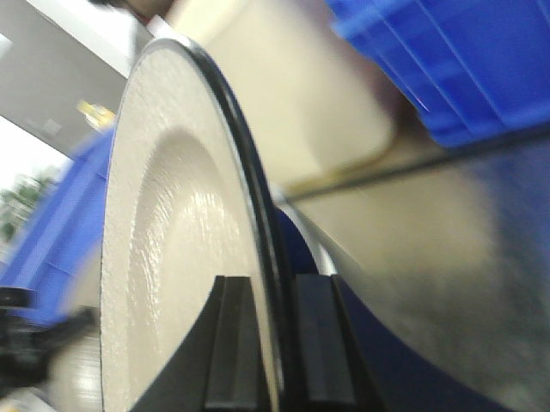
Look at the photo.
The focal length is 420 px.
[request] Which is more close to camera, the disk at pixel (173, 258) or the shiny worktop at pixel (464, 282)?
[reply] the disk
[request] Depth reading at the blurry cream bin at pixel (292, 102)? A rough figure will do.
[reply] 18 in
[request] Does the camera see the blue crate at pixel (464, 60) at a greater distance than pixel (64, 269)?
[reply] no
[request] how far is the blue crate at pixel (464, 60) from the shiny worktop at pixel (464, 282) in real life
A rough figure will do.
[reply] 7 in
